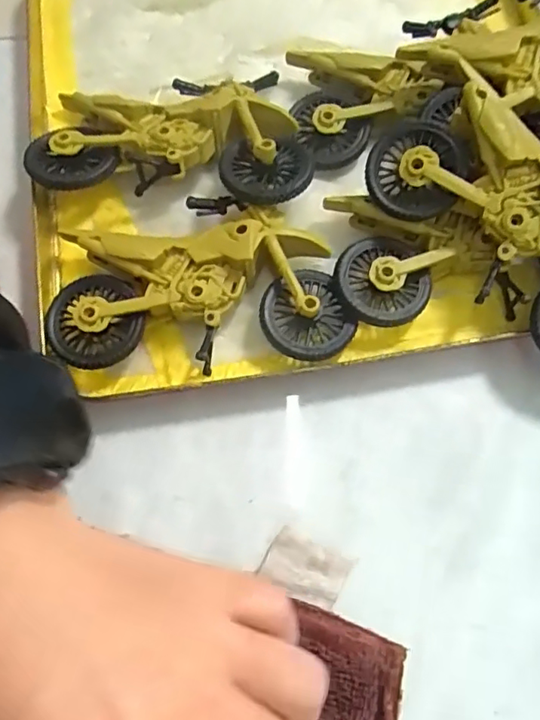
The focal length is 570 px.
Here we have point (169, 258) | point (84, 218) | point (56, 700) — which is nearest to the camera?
point (56, 700)

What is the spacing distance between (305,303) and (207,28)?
158 millimetres

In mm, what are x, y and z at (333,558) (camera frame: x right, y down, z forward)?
(23, 72, 209)

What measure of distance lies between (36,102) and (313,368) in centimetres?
18.6

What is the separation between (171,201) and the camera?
0.25 meters

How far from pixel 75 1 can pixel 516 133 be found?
0.739 feet

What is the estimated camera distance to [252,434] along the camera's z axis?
0.23 meters

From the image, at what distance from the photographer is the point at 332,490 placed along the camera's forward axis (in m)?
0.22

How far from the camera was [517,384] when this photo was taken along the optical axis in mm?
230

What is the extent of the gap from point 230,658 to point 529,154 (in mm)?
199

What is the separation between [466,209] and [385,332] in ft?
0.19

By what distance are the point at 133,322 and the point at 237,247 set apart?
50 mm

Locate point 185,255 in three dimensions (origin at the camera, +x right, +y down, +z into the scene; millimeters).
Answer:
(-34, -42, 229)

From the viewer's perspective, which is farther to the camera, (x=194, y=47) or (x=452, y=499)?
(x=194, y=47)

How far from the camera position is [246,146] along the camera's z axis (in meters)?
0.24

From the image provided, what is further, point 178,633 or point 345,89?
point 345,89

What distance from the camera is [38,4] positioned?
281 millimetres

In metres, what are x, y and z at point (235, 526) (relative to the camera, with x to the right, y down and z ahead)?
(-0.013, 0.063, 0.217)

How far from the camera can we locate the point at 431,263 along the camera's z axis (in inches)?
9.00

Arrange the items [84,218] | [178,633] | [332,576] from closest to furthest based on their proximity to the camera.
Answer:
[178,633] → [332,576] → [84,218]

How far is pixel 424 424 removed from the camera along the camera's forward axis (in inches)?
8.99

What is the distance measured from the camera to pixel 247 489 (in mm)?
222

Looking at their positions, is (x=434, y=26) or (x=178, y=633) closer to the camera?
(x=178, y=633)
